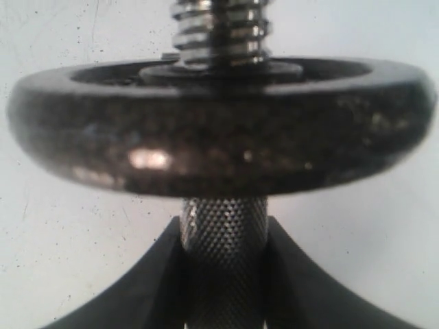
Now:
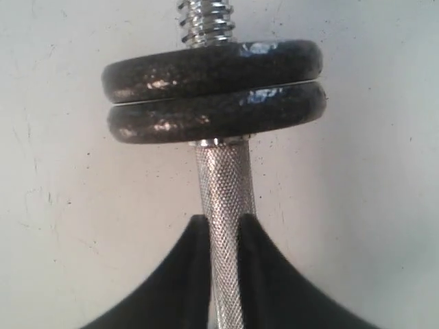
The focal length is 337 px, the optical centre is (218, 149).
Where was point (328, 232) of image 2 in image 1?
hidden
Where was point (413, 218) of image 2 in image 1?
[330, 199]
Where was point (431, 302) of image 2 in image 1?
[394, 282]
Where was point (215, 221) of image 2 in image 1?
moved
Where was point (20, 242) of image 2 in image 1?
out of view
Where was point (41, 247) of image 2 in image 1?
out of view
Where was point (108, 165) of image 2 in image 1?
out of view
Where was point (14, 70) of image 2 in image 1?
out of view
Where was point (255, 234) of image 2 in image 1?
on the gripper
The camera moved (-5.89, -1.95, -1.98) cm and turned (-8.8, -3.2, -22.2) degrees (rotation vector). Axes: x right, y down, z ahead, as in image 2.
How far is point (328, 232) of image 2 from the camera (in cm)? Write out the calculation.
Match in image 1: hidden, so can't triangulate
Depth ~ 21.2 cm
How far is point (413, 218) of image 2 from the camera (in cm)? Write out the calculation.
Match in image 1: (330, 199)
Lens distortion: small
Corrected for the turn = (330, 199) rotated by (8.8, 3.2, 22.2) degrees = (331, 191)
Shift in x = 331 - 413 = -82 px
Pixels from centre = 331 - 218 = 113 px
Depth = (focal length * move right - pixels from centre * move ahead) / shift = (337 * (-5.89) - 113 * (-1.98)) / (-82) = (-1984.93 - (-223.74)) / (-82) = -1761.19 / (-82) = 21.5 cm
